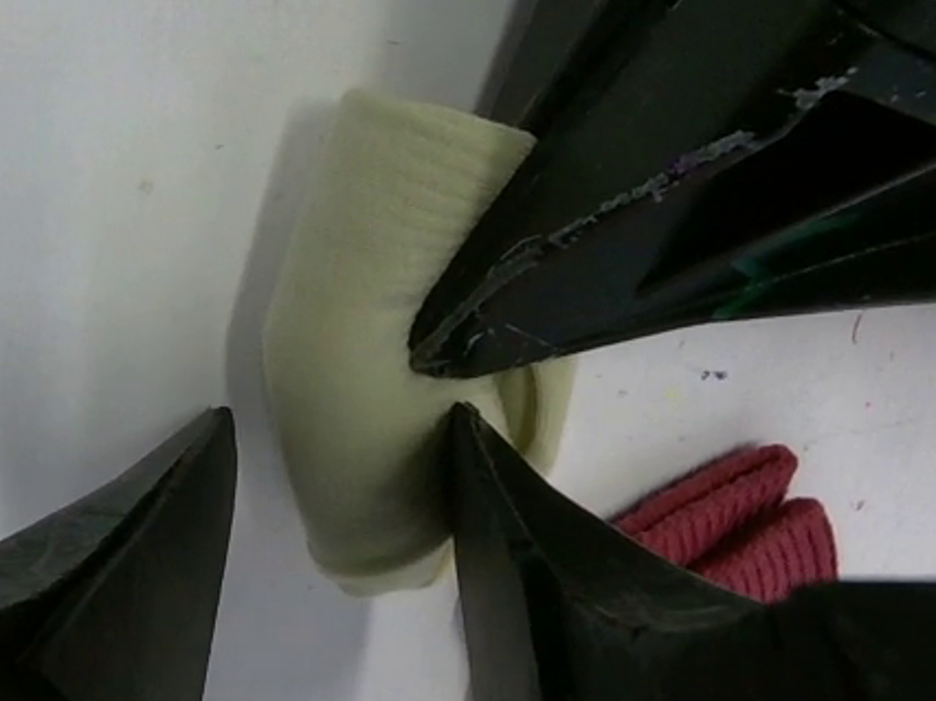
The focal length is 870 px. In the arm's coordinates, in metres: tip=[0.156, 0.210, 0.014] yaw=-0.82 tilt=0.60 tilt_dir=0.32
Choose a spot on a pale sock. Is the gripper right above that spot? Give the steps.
Pale sock: pixel (385, 348)
Going straight down, the gripper lands at: (338, 430)
Error right in the image ≈ 0.005 m
Error up in the image ≈ 0.019 m
Image right, in the arm's axes = (cos(yaw), sin(yaw)) = (cos(-0.82), sin(-0.82)) = (0.682, -0.731)
Image up, in the arm's axes = (-sin(yaw), cos(yaw)) = (0.731, 0.682)
Move = error right × image right + error up × image up = 0.005 × (0.682, -0.731) + 0.019 × (0.731, 0.682) = (0.017, 0.009) m
New position = tip + move = (0.156, 0.210) + (0.017, 0.009) = (0.173, 0.219) m
Length of the move = √(0.017² + 0.009²) = 0.019 m
Lined up (within 0.02 m)? 0.019 < 0.02, so yes
